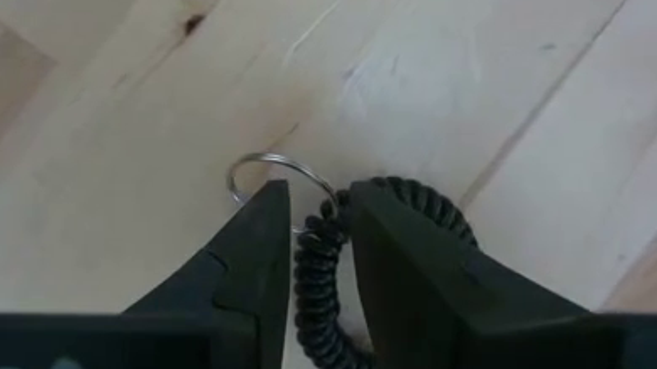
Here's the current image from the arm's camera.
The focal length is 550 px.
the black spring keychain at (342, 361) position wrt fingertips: right: 0.6 centimeters / down: 4.1 centimeters / back: 0.1 centimeters
